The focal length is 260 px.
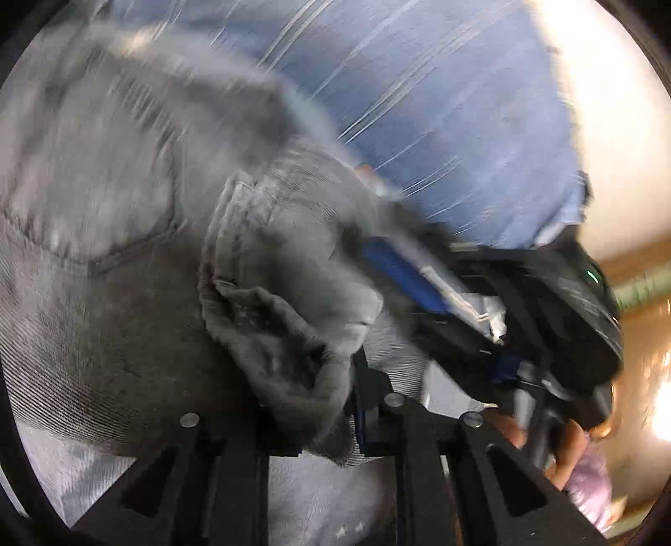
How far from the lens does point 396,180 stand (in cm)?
41.3

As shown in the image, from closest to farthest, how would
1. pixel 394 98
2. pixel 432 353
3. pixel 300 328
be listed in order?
pixel 300 328 < pixel 432 353 < pixel 394 98

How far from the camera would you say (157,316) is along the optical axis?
10.2 centimetres

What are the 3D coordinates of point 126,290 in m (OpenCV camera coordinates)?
(-0.098, 0.003, 0.095)

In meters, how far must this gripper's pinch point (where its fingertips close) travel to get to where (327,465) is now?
0.094

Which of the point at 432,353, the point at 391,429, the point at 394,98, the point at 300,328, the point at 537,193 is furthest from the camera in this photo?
the point at 537,193

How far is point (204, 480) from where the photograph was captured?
0.050 metres

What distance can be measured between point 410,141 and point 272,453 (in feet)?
1.361

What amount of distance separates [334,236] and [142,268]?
0.322ft

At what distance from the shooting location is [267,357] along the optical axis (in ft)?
0.304

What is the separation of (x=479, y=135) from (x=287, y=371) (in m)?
0.459

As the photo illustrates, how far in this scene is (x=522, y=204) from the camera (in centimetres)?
47.0

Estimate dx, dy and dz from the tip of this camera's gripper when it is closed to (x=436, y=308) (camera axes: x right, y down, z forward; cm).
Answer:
(5.8, -2.1, 0.3)

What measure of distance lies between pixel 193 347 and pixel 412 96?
15.19 inches

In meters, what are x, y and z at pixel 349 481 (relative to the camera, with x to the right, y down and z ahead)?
(0.013, 0.153, 0.159)

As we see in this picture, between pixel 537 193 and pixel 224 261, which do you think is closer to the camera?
pixel 224 261

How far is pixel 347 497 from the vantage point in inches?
6.06

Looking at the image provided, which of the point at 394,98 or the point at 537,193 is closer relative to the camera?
the point at 394,98

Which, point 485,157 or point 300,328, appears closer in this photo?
point 300,328

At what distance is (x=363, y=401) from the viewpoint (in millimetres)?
78

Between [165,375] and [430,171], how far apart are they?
45.0 centimetres

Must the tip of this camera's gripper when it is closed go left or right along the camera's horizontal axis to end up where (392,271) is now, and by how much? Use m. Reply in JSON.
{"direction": "right", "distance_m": 0.030}

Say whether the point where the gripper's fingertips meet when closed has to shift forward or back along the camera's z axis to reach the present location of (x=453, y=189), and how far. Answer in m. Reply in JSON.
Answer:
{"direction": "forward", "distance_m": 0.292}

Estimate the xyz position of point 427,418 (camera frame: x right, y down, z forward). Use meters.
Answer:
(0.029, 0.040, 0.067)

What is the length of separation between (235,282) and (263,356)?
40 millimetres

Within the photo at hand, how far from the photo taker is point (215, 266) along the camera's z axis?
0.387 ft

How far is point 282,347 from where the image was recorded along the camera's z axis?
97 mm
